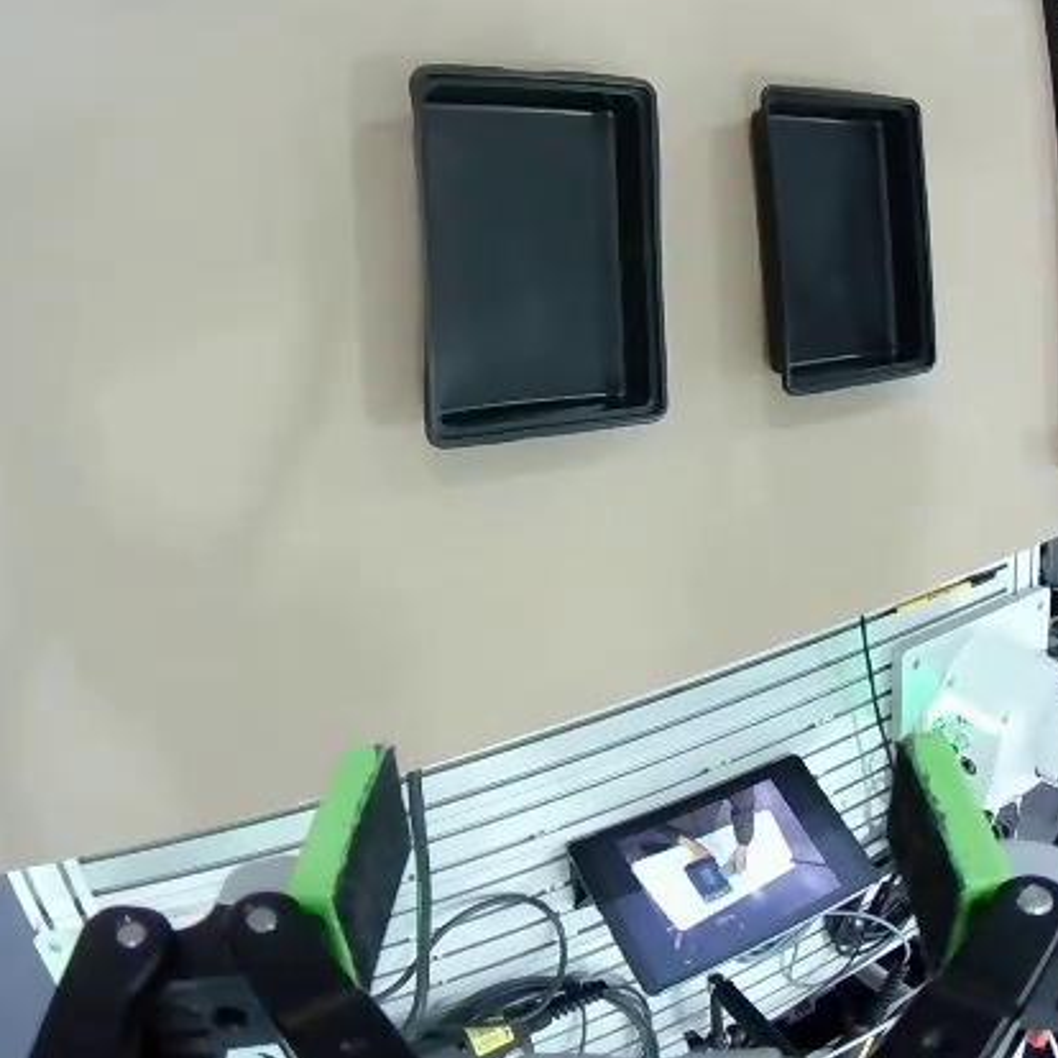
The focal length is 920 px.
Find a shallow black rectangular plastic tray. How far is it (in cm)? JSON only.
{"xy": [535, 159], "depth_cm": 47.9}
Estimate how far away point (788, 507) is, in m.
0.613
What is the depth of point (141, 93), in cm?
37.0
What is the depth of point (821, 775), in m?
0.871
